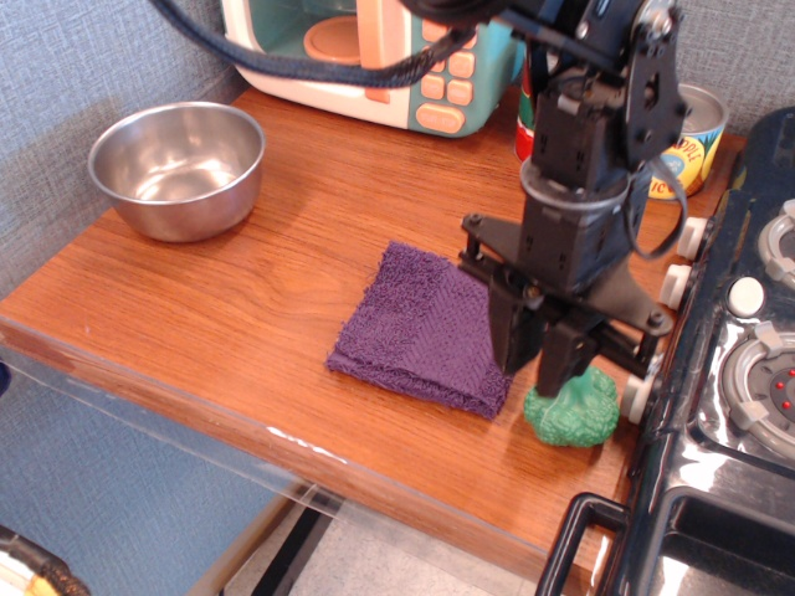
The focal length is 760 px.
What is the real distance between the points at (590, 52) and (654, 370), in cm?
13.9
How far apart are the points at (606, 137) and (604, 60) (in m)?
0.04
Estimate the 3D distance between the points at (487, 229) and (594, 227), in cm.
6.2
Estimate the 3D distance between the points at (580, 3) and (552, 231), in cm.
10.1
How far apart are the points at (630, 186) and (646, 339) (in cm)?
5.9
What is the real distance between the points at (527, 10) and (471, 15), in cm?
2.6
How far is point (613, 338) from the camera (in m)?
0.31
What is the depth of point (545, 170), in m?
0.28
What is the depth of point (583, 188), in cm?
26.9
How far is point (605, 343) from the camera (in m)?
0.31
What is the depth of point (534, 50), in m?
0.26
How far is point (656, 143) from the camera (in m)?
0.27
